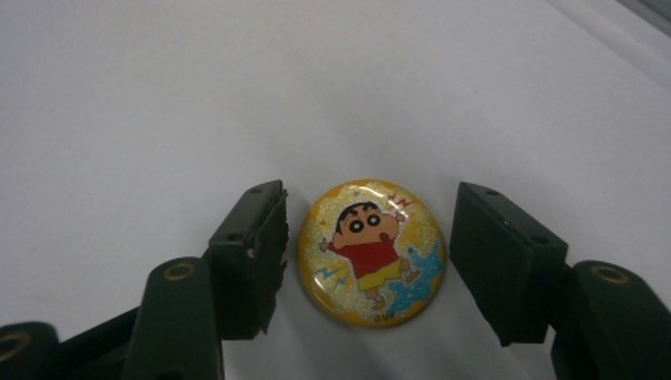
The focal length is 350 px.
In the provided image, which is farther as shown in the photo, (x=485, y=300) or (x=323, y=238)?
(x=323, y=238)

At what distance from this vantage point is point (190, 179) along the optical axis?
0.117 m

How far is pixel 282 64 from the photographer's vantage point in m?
0.135

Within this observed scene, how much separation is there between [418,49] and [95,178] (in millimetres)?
129

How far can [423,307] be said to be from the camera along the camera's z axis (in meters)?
0.098

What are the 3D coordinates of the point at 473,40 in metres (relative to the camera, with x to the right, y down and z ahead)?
(0.057, -0.061, 0.140)

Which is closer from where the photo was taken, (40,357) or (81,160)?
(40,357)

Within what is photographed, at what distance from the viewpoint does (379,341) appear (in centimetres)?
9.8

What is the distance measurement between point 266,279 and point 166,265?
2.1 centimetres

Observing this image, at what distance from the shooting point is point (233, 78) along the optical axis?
0.133 metres

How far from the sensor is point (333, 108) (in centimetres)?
12.7

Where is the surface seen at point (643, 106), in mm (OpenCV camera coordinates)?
(115, -31, 127)

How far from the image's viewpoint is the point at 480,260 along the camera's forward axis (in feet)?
0.254

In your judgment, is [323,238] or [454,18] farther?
[454,18]

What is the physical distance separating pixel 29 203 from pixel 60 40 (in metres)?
0.071

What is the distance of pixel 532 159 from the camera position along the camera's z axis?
11.9 centimetres

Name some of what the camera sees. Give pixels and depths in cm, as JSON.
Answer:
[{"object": "round badge", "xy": [372, 252], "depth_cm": 10.1}]

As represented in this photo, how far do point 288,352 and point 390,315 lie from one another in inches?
1.20
